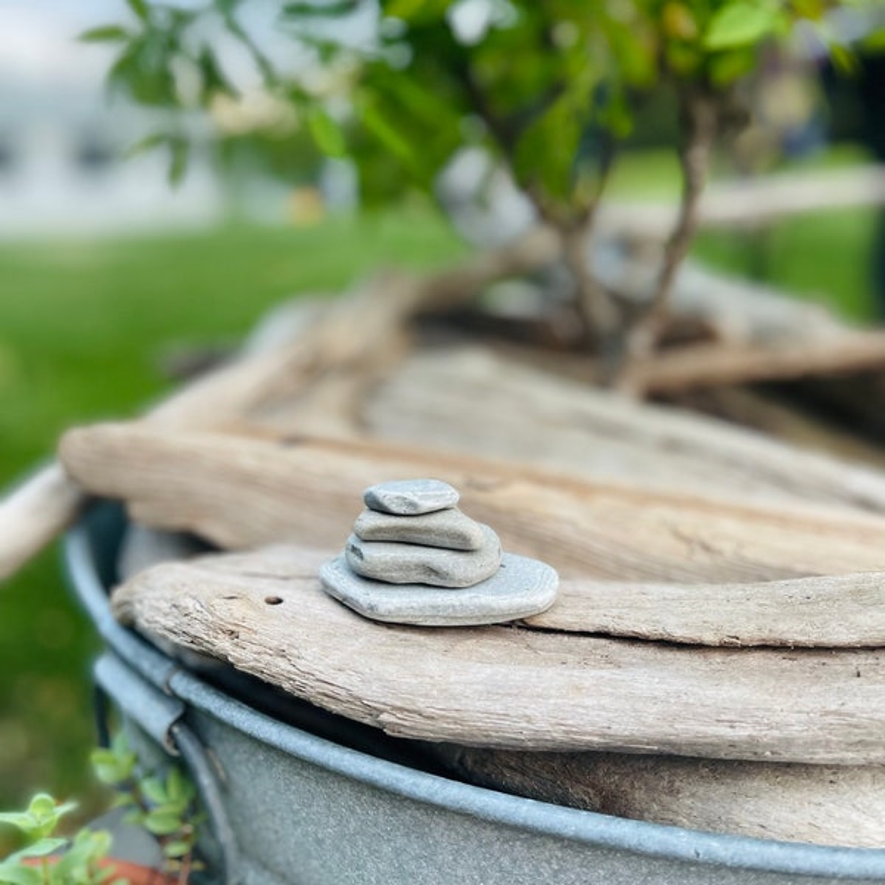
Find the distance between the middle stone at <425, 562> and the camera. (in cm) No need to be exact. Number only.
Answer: 49
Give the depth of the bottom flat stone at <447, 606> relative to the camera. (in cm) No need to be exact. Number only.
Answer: 49
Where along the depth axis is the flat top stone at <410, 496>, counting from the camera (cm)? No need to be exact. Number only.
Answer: 48
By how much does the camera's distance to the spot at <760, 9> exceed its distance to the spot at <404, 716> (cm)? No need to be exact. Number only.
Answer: 10
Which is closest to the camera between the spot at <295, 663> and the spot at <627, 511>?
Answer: spot at <295, 663>
